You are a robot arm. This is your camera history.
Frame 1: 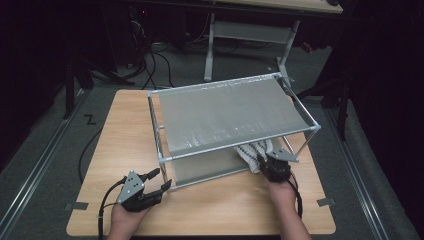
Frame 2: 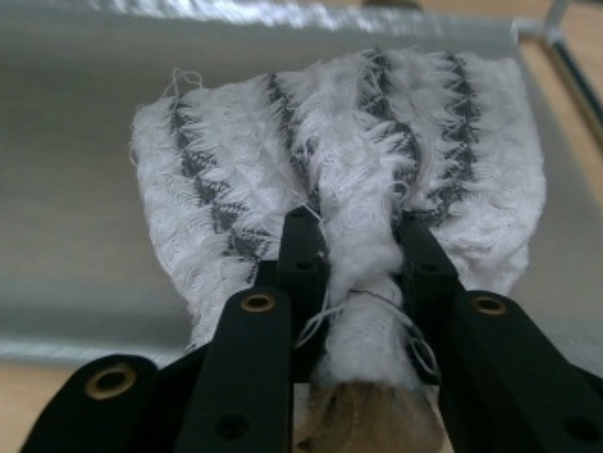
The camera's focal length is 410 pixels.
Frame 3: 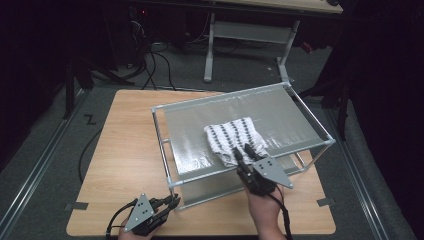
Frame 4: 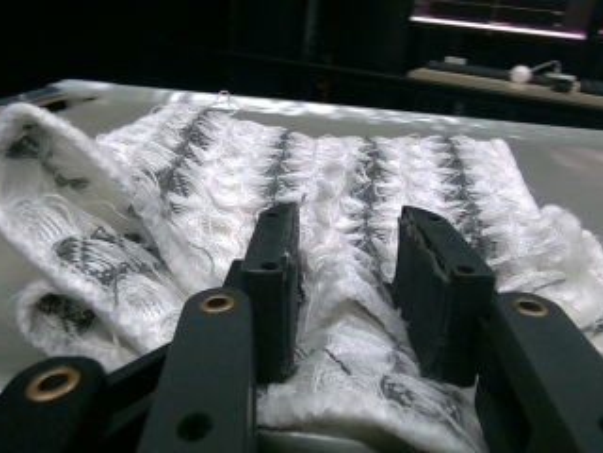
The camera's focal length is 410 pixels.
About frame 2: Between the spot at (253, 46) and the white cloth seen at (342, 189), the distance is 8.5 in.
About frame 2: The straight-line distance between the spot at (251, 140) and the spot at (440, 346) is 2.8 in.
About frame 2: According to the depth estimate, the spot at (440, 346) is 3.1 in from the camera.
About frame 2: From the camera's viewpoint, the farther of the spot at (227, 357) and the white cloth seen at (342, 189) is the white cloth seen at (342, 189).
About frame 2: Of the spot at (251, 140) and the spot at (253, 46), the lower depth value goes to the spot at (251, 140).
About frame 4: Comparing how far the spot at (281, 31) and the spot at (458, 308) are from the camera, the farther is the spot at (281, 31).
